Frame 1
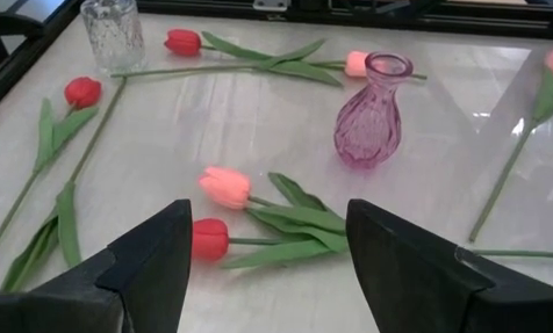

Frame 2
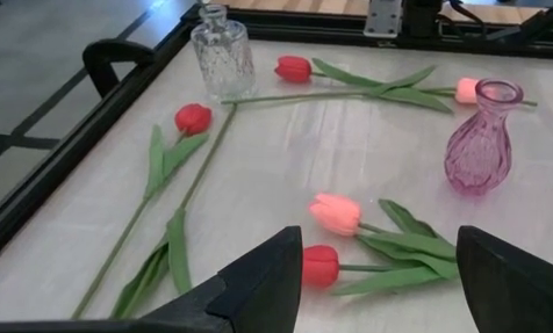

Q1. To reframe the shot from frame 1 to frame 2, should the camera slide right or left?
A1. Left

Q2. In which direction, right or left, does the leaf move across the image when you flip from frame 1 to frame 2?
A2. Right

